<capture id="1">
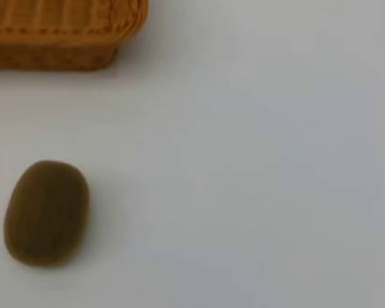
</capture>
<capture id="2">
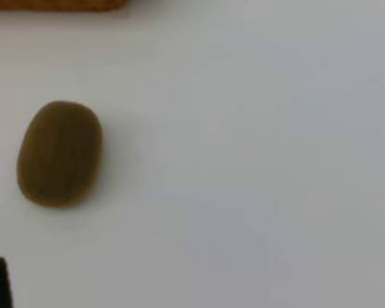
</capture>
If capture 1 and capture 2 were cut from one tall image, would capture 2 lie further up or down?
Down.
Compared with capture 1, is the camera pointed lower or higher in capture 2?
Lower.
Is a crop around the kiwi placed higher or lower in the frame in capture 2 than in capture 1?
Higher.
